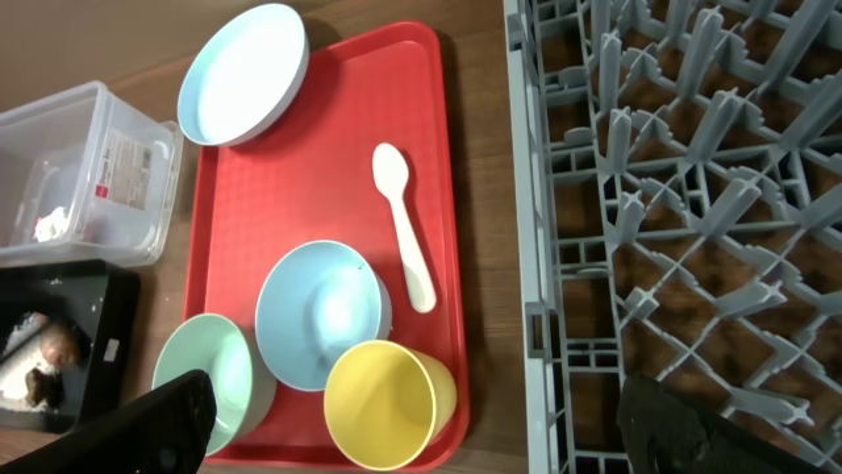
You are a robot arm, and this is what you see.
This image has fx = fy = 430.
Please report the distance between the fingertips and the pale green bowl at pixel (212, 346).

~37.7 centimeters.

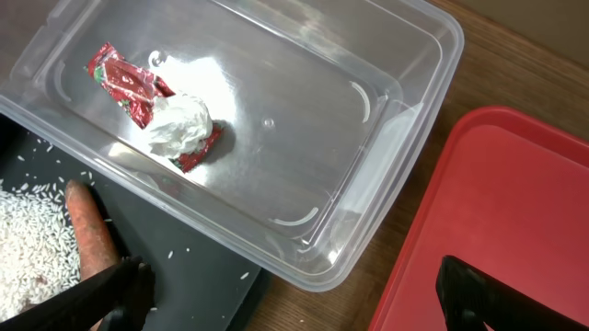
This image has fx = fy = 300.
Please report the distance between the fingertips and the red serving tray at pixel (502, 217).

~25.6 centimeters.

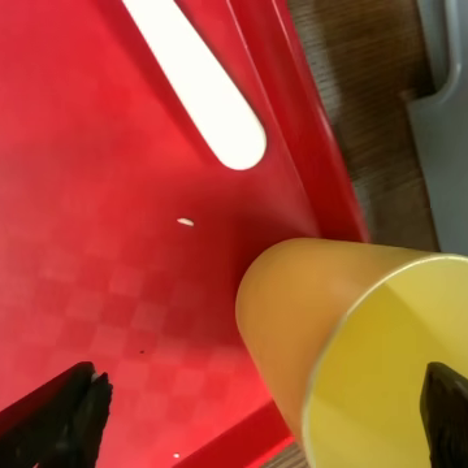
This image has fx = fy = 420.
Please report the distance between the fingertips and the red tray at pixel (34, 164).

~11.2 centimeters.

